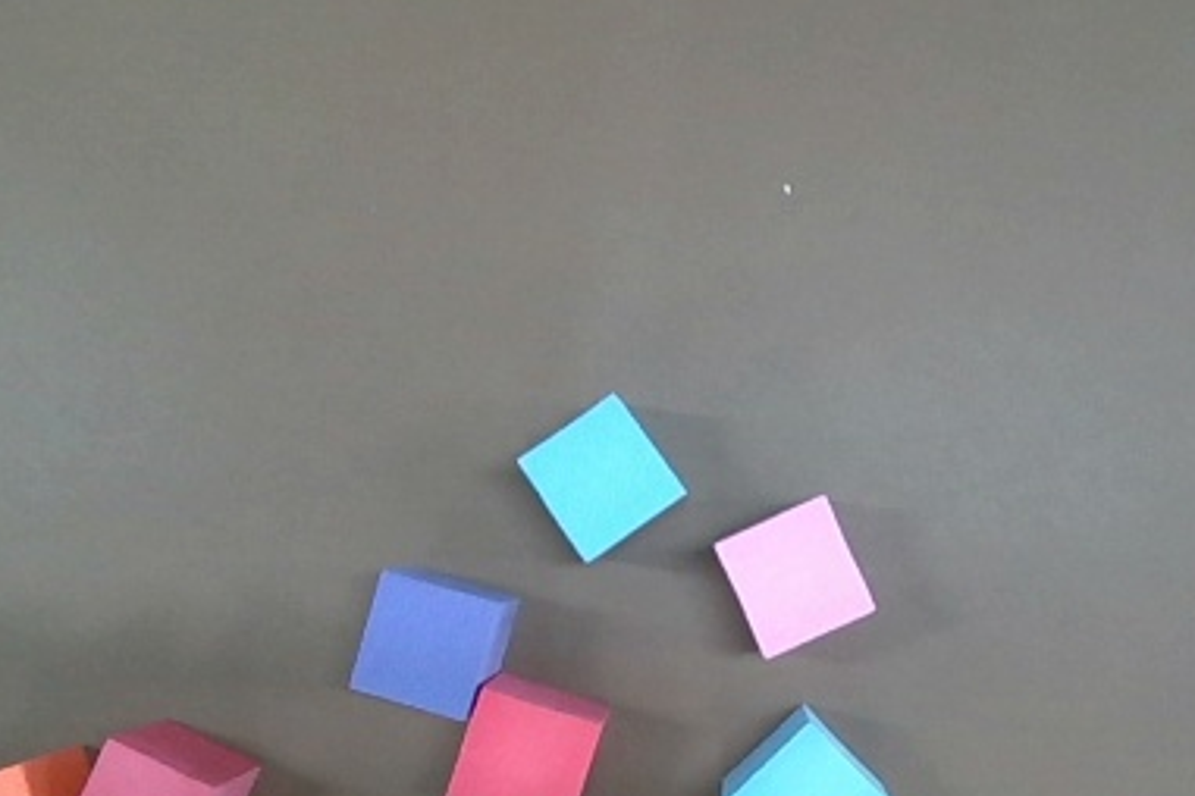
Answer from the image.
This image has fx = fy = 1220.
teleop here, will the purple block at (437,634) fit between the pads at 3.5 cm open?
No
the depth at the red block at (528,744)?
58.8 cm
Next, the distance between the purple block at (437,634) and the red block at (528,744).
6.9 cm
